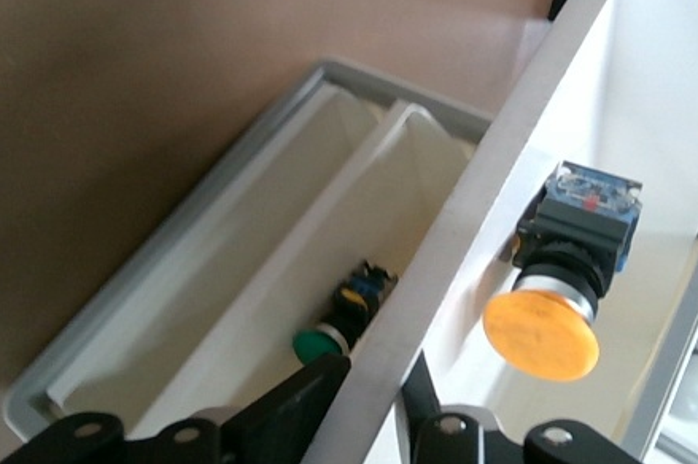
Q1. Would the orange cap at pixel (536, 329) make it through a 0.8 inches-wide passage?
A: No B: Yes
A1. A

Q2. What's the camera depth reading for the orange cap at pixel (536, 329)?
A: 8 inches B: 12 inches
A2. A

